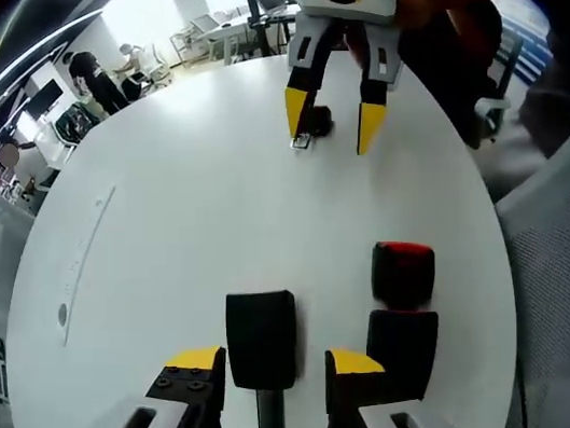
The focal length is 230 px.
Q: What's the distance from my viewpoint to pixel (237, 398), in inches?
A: 5.4 in
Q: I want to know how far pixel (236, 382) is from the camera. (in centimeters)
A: 12.9 cm
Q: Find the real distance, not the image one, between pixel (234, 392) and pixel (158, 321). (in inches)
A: 4.1 in
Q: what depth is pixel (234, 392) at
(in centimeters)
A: 14.1 cm
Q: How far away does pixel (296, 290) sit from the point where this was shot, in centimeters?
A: 18.1 cm
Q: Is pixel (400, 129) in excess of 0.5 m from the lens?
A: No
